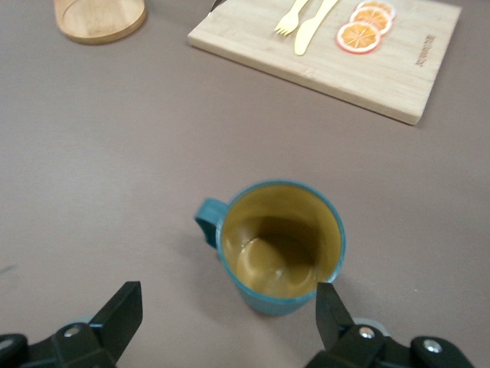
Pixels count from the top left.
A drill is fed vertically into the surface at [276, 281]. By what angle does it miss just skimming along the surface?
about 89°

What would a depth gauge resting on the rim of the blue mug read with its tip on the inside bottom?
about 84 mm

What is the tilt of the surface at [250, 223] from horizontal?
about 83°

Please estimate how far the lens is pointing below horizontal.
about 61°

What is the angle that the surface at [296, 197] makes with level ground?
about 86°

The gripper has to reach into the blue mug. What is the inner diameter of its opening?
about 81 mm

